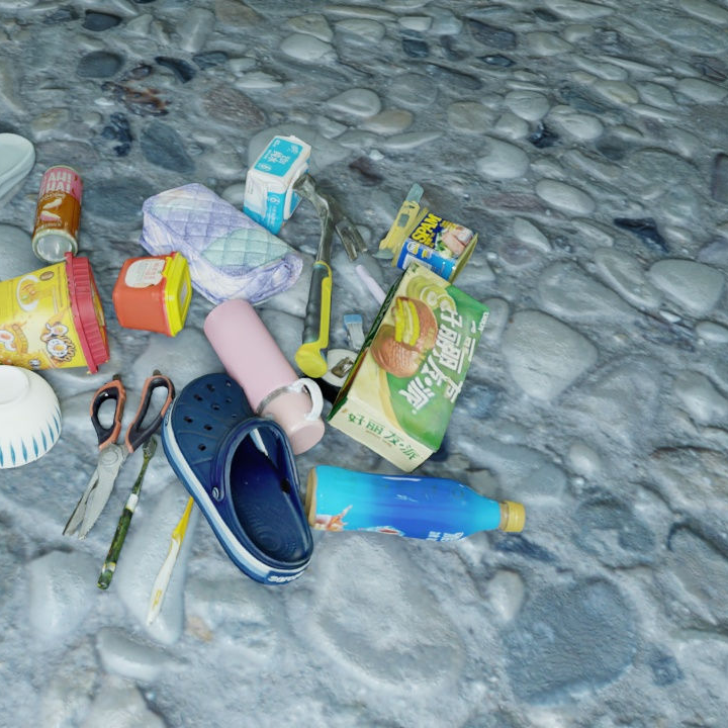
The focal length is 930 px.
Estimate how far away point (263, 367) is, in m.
1.001
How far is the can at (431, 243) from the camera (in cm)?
125.2
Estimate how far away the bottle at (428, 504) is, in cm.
93.7
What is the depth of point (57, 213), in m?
1.181
